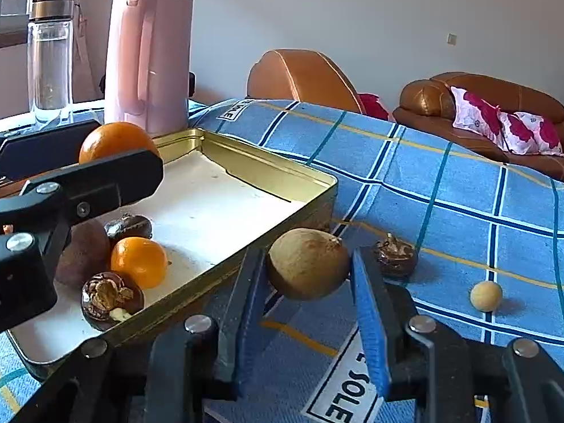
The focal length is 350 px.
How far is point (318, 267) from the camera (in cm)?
11.2
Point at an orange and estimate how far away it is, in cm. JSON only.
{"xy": [117, 142], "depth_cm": 12.2}
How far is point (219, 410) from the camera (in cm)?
14.4
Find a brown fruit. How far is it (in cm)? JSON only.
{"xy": [83, 253], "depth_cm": 18.1}
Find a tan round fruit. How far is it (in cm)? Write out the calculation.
Position in the image: (308, 265)
Endpoints: (304, 301), (312, 229)
Size in the image = √((312 − 304)² + (301 − 229)²) = 72 px
Actual size ≈ 2.5 cm
Distance = focal length × actual size / size in the image = 350 × 2.5 / 72 = 12.2 cm
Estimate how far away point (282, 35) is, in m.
2.442
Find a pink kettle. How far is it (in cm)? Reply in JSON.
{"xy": [148, 60], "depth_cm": 42.0}
